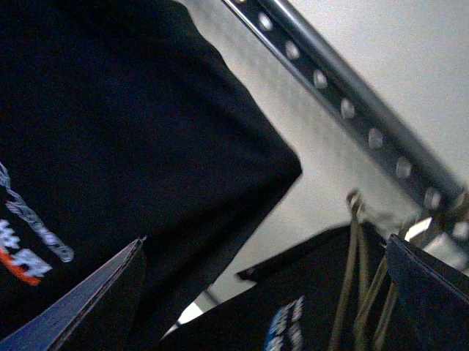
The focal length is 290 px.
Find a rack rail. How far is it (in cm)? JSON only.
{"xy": [352, 110], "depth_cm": 37.3}
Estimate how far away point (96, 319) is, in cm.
7.4
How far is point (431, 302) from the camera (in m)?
0.082
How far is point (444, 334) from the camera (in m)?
0.078
